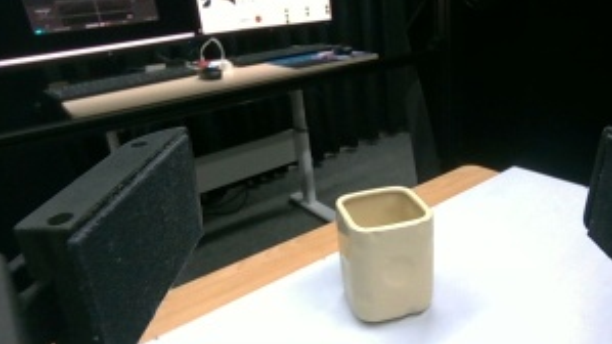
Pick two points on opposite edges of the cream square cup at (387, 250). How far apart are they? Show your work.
True span ≈ 12.8 cm
Opposite edges: (382, 189), (393, 318)
Span in pixels = sqrt((393 - 382)^2 + (318 - 189)^2) = 129 px
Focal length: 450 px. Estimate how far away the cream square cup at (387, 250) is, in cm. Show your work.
Distance = focal length * true span / span in pixels = 450 * 12.8 / 129 = 44.7 cm
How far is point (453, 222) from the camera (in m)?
0.611
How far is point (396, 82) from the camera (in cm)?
289.8
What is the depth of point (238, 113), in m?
2.226
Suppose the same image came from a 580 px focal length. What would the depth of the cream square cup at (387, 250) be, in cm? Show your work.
Distance = focal length * true span / span in pixels = 580 * 12.8 / 129 = 57.6 cm
